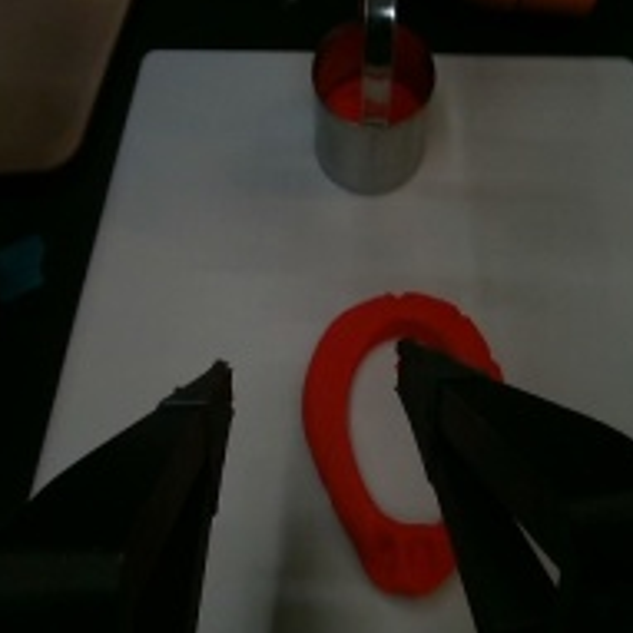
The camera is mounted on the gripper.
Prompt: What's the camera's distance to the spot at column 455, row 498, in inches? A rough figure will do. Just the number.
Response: 5

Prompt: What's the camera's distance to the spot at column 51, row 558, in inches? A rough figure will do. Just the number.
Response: 3

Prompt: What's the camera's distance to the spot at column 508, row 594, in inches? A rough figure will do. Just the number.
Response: 4

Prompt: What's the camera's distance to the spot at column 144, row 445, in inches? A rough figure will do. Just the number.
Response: 4

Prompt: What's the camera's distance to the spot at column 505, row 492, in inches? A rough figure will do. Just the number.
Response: 4

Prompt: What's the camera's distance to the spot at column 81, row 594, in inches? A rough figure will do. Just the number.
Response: 3

